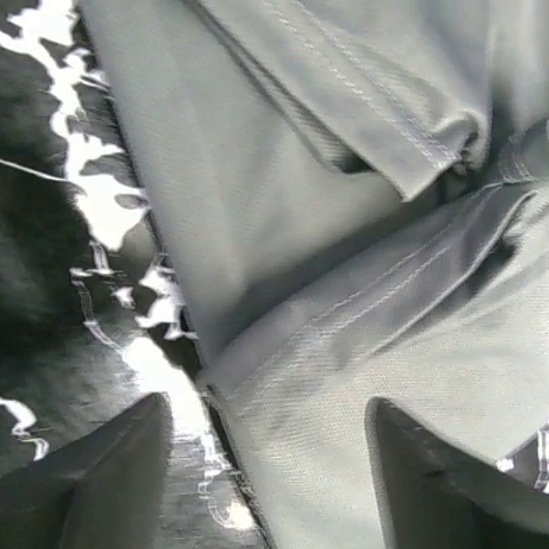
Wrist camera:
**Question:** How far are the pincers' tips from the grey cloth at (316, 138) in millimetres?
**Answer:** approximately 98 mm

